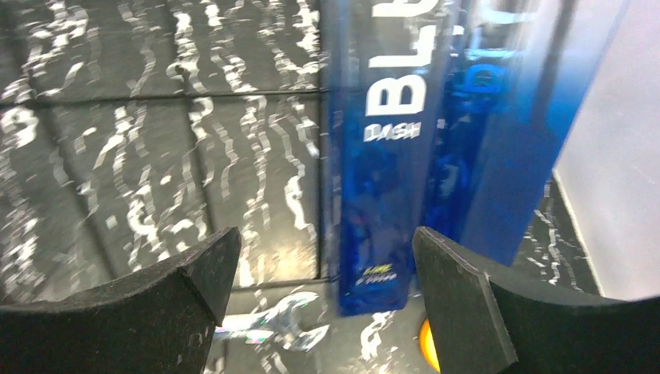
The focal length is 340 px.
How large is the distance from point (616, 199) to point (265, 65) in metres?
0.392

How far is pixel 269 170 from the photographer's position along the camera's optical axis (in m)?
0.336

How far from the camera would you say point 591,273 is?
1.134 feet

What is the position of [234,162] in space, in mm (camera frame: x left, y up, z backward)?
(95, 28, -334)

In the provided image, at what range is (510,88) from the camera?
0.188 m

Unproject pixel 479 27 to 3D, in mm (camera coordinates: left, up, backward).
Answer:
(-78, 85, -174)

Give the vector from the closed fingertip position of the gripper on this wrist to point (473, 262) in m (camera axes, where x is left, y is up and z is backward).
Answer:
(-0.044, -0.002, 0.051)

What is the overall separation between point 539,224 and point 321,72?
287 millimetres

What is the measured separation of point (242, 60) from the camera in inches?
14.43

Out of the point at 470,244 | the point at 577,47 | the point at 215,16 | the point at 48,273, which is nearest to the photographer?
the point at 577,47

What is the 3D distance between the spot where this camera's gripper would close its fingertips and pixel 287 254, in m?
0.175

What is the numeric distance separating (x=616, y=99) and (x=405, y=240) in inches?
10.87

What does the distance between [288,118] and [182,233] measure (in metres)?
0.153

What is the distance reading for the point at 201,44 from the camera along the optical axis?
0.366 metres

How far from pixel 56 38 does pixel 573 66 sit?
459 millimetres

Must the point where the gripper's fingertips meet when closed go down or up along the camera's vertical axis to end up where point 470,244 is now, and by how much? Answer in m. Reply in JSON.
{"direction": "down", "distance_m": 0.021}

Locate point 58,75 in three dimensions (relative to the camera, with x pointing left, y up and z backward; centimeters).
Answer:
(27.5, 11.6, -33.7)

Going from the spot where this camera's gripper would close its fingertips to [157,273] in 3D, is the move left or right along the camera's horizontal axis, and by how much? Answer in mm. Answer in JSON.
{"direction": "left", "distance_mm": 46}

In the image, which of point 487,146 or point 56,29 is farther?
point 56,29

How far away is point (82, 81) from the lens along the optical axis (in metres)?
0.338

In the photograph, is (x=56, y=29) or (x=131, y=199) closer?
(x=131, y=199)

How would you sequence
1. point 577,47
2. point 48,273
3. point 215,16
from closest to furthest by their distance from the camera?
point 577,47 < point 48,273 < point 215,16

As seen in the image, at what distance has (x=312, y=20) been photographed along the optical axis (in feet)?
1.286

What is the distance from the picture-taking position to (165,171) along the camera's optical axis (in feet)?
1.061

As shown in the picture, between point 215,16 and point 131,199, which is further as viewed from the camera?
point 215,16

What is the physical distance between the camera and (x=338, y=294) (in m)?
0.260

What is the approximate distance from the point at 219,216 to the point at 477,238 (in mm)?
224
